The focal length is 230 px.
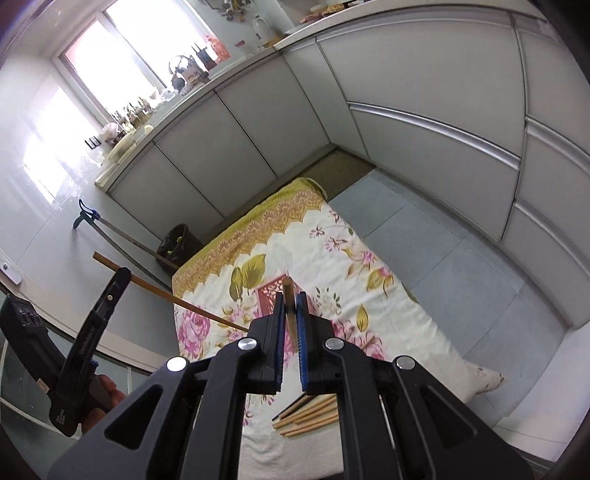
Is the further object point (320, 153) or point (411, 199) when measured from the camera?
point (320, 153)

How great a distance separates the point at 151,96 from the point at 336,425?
2.001m

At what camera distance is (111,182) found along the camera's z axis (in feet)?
2.999

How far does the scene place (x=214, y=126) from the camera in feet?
3.324

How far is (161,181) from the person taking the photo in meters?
1.061

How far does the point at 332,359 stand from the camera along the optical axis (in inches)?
2.80

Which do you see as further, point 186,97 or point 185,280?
point 186,97

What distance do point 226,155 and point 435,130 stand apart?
1.007m

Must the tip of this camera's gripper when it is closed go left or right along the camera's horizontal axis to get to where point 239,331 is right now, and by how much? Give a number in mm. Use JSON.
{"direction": "left", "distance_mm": 128}

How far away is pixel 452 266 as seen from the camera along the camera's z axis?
63.3 centimetres

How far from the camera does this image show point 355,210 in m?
1.006

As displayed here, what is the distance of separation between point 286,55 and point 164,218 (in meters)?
1.130

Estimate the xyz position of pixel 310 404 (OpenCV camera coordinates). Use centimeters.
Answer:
(3.6, 29.5, 34.2)

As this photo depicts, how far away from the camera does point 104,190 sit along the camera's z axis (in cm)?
91.3

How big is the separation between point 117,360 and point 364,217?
105.5 centimetres

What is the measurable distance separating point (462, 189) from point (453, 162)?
9.4 cm

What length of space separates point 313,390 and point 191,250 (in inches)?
44.95

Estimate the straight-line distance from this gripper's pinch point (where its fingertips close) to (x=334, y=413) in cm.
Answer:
32.3

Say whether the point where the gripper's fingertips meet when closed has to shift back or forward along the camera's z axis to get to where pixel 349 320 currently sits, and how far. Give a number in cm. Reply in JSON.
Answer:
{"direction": "forward", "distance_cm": 28.4}

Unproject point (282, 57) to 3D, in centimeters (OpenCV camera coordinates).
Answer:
(-4.6, -97.8, 89.9)

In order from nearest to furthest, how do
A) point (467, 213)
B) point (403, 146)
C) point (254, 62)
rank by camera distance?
point (467, 213) → point (403, 146) → point (254, 62)

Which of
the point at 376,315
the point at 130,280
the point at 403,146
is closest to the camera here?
the point at 130,280

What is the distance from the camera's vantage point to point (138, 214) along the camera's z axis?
3.600 ft

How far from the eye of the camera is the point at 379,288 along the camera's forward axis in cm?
41.8

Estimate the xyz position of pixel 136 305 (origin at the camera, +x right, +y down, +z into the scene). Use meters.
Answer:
(-0.643, 0.256, 0.760)

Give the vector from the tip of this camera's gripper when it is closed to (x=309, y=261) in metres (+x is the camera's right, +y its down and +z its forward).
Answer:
(0.044, 0.007, 0.421)

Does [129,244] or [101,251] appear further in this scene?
[129,244]
